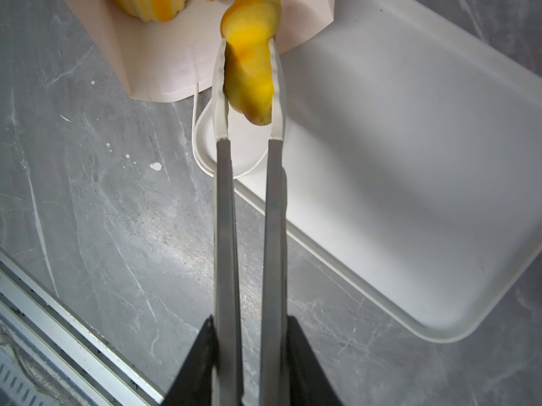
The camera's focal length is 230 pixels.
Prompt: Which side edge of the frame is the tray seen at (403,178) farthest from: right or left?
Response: left

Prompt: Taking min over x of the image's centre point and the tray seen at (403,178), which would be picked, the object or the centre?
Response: the centre

